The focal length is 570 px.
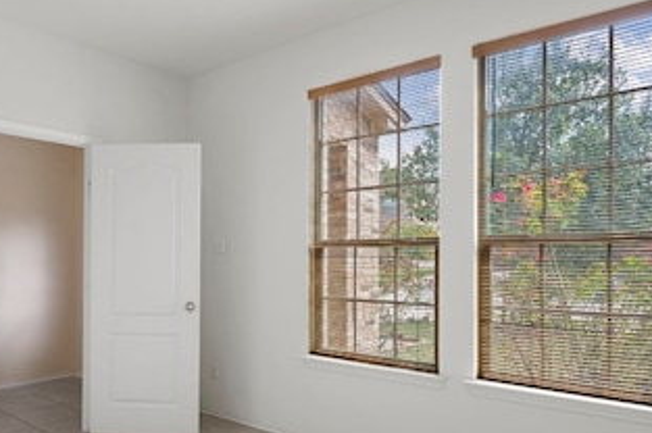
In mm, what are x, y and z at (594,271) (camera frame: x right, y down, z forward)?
(1230, 275, 2911)

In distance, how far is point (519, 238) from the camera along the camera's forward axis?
10.2 feet

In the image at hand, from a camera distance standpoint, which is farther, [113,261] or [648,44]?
[113,261]

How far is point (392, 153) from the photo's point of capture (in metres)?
3.62

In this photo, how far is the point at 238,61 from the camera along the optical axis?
4328 mm

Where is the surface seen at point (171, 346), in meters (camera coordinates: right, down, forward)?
(-1.09, 0.91, 3.80)

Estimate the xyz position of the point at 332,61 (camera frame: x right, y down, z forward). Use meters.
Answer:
(0.01, -0.99, 3.83)

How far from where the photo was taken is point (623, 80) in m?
2.92

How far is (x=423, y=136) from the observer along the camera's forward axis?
3.49 metres

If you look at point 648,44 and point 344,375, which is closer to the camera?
point 648,44

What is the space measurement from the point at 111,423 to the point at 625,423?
3.02m

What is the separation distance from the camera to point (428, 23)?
347 centimetres

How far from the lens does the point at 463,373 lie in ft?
10.4

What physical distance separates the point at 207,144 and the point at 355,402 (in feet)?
7.42

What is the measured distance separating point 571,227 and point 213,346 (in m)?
2.65

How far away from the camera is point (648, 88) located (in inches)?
113

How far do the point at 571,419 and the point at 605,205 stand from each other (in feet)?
3.34

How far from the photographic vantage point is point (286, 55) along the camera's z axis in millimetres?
4052

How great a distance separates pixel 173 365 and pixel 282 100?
199cm

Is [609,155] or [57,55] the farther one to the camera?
[57,55]

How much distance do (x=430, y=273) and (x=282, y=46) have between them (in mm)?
1889
